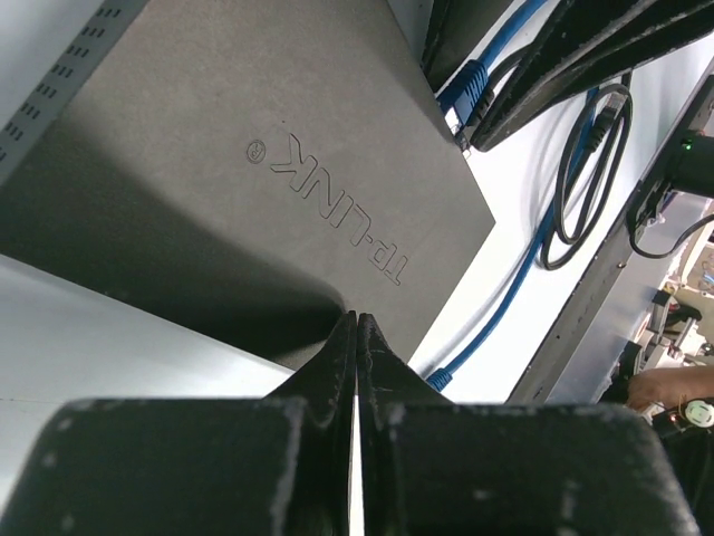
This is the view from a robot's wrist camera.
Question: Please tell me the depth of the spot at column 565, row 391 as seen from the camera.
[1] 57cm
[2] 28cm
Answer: 1

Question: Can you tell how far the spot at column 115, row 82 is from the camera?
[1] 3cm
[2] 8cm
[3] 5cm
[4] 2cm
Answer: 2

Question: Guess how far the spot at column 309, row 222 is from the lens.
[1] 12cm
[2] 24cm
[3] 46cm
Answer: 1

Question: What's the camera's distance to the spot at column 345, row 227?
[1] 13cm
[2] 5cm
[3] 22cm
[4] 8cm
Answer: 1

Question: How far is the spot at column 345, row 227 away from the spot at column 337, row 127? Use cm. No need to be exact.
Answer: 3cm.

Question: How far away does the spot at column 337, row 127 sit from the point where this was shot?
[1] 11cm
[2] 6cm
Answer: 1

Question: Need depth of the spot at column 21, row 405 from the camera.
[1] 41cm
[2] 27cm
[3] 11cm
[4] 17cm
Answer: 3

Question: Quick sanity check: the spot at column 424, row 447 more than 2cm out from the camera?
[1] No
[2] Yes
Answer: 2

